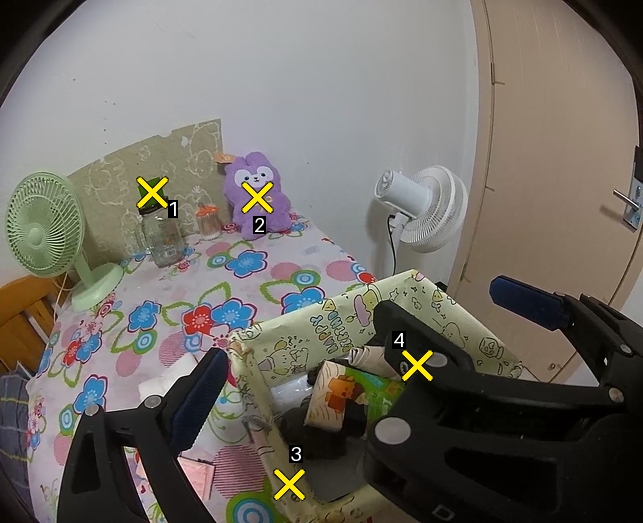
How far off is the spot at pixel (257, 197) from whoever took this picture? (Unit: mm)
503

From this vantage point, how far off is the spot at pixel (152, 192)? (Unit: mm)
381

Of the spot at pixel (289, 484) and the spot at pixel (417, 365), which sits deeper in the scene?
spot at pixel (289, 484)

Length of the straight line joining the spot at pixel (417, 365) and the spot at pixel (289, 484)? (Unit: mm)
101

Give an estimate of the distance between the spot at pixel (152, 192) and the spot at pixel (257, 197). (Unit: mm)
231

